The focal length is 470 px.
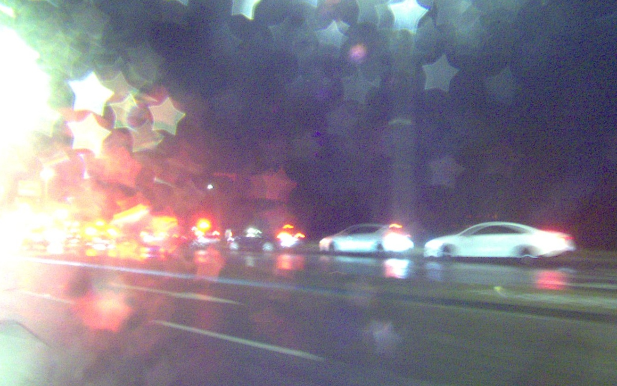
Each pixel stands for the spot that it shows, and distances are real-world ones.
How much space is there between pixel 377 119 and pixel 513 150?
1094cm

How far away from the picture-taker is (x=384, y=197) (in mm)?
37330

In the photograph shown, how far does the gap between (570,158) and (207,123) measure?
2687 centimetres

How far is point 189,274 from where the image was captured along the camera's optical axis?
1257 cm

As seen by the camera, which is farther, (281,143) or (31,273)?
(281,143)

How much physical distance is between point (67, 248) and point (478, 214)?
27.8m

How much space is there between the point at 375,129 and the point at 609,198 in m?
32.0

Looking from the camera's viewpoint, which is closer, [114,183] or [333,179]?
[114,183]

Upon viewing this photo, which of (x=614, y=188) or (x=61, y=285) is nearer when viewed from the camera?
(x=61, y=285)

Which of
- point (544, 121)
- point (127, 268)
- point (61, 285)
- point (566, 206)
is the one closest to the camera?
point (61, 285)

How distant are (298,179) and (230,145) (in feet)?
32.5

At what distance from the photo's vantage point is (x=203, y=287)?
10.8 meters

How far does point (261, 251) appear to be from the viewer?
24.6 metres

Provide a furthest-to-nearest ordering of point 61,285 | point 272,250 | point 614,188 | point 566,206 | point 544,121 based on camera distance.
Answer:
point 614,188
point 566,206
point 544,121
point 272,250
point 61,285

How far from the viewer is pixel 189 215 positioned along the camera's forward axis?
60594mm

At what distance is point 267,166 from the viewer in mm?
53119

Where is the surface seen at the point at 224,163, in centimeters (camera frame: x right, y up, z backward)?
(-676, 235, -3792)

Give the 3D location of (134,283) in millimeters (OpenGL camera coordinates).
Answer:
(-4507, -2266, -12041)

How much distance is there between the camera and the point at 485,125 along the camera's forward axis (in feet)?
98.4

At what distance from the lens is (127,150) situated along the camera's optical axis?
44.9 meters

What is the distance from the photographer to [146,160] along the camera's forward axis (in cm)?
4500

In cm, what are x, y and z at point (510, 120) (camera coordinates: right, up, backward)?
(1298, 451, -3061)

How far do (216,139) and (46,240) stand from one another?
14.6 meters
